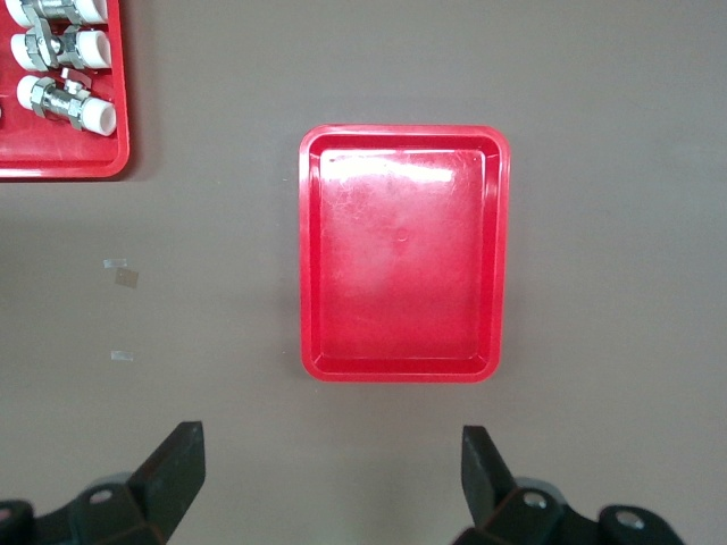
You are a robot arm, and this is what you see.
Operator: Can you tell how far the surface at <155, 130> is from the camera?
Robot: In camera coordinates, the surface at <155, 130> has a depth of 0.572 m.
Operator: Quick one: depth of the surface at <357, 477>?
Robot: Measured from the camera, the surface at <357, 477> is 0.641 m away.
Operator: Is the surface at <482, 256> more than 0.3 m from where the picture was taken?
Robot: yes
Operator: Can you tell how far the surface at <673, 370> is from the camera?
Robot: Seen from the camera, the surface at <673, 370> lies at a depth of 0.615 m.
